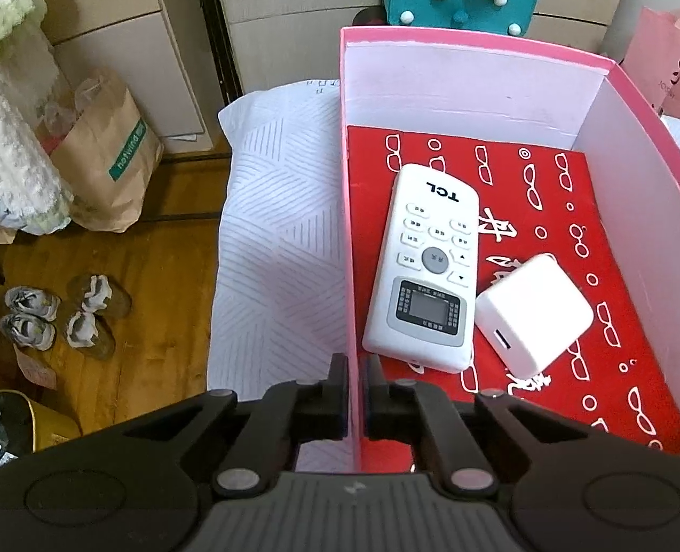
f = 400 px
the spot at pixel (26, 240) depth ... 111.6 cm.
the spot at pixel (85, 256) depth value ... 108.1 cm.
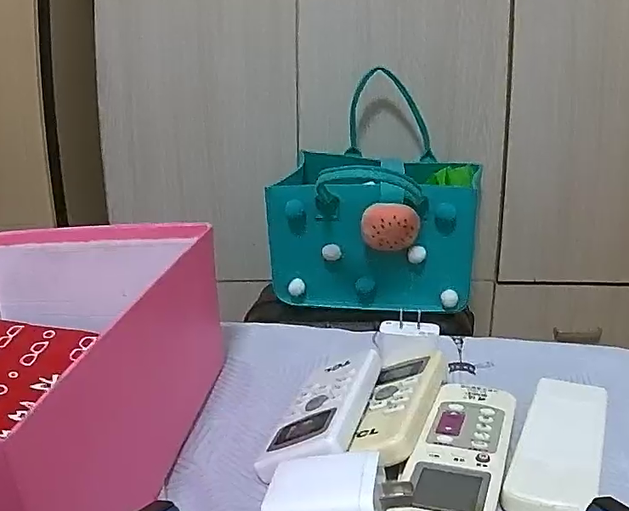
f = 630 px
the spot at pixel (195, 124) depth ... 106.9 cm.
the spot at pixel (23, 172) depth value ... 123.5 cm.
